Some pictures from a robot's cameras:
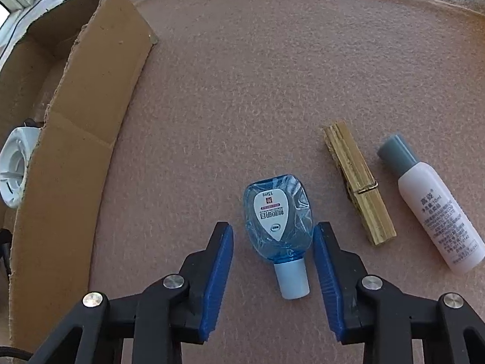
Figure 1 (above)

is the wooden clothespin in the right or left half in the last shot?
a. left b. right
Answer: b
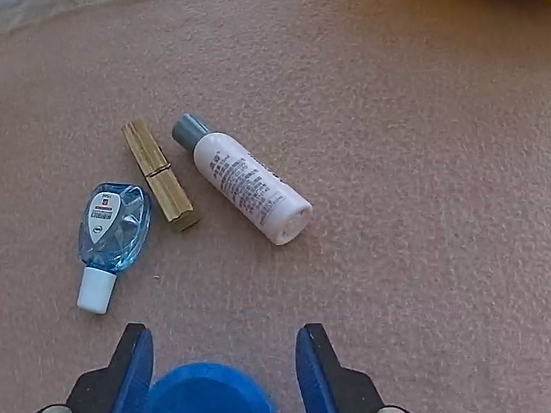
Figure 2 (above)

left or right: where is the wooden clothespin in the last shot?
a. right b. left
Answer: b
